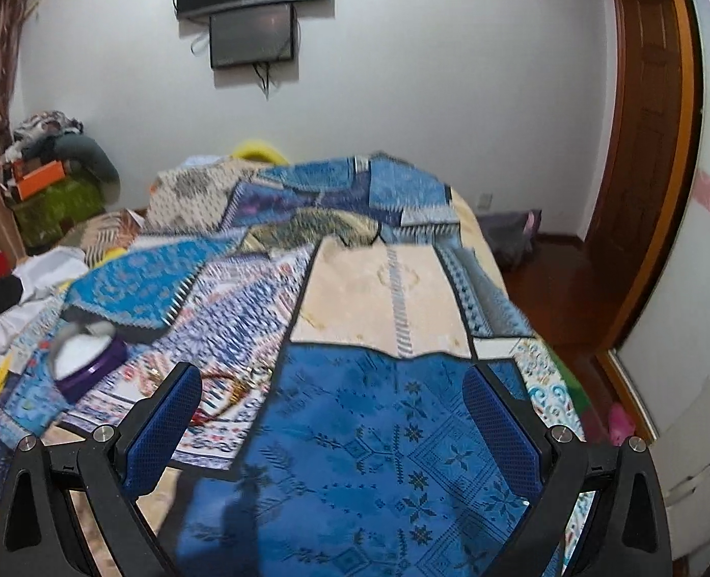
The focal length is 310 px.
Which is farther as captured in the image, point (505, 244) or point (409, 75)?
point (505, 244)

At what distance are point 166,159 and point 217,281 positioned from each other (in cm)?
147.3

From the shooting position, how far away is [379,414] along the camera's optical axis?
0.673ft

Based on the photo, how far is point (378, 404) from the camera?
21.3 centimetres

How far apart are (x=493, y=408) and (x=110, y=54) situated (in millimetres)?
2058

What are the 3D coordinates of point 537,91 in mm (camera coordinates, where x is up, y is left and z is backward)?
(1063, -1040, -1269)

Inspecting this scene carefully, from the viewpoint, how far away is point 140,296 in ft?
1.17

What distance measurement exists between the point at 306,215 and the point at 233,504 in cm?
52.2

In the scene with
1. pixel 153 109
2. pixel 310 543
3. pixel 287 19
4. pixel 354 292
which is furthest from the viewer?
pixel 153 109

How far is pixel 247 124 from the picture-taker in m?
1.34

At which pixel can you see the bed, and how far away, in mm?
(390, 432), 193 mm

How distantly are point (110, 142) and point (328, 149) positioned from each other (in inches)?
50.67

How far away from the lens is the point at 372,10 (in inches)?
40.83

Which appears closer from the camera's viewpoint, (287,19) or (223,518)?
(223,518)

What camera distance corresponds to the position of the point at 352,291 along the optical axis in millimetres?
355

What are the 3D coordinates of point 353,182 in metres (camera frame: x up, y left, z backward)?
(0.283, 0.001, -0.810)

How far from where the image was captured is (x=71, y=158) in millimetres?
1026

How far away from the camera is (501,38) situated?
1104mm
